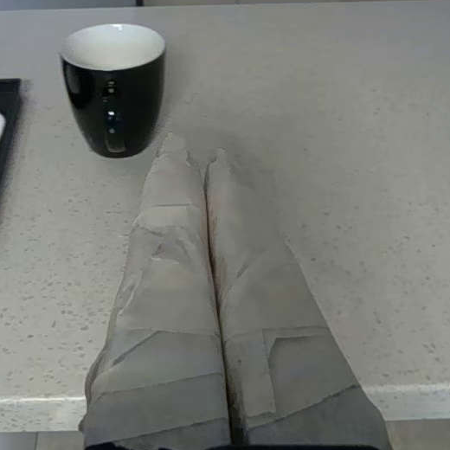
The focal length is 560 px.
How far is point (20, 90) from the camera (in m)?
0.57
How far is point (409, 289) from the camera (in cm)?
39.6
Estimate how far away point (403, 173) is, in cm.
48.4
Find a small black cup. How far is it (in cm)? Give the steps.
Location: (111, 54)
Edge pixels: (112, 24), (112, 157)
Size in pixels = 157 - 24 = 133 px
True size: about 12.3 cm
Depth = focal length * true size / size in pixels = 560 * 12.3 / 133 = 51.8 cm
